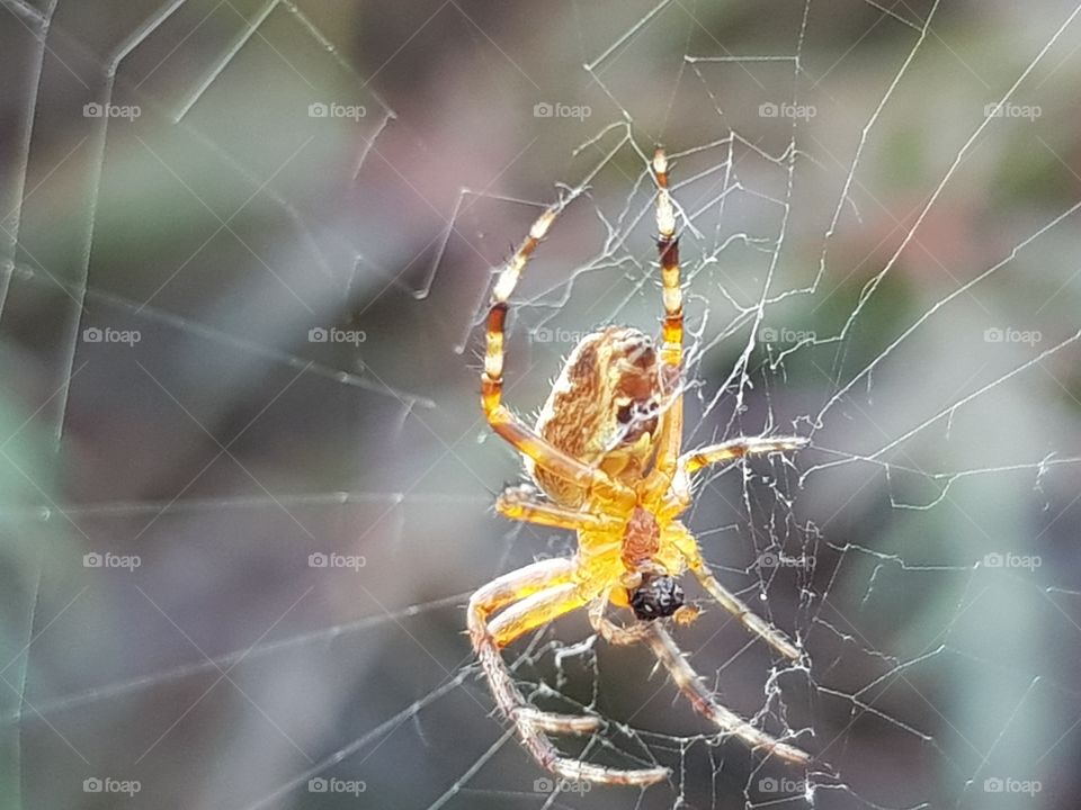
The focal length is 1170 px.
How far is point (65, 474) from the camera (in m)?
0.059
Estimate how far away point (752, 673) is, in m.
0.058
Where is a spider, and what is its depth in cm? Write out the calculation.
Location: (612, 507)
Edge pixels: (616, 782), (657, 152)
Size in the image = √((657 − 616)² + (782 − 152)²) = 631 px
Real size ≈ 2.7 cm
Distance from the camera = focal length × real size / size in the image = 1170 × 2.7 / 631 = 5.0 cm
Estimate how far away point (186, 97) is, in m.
0.057
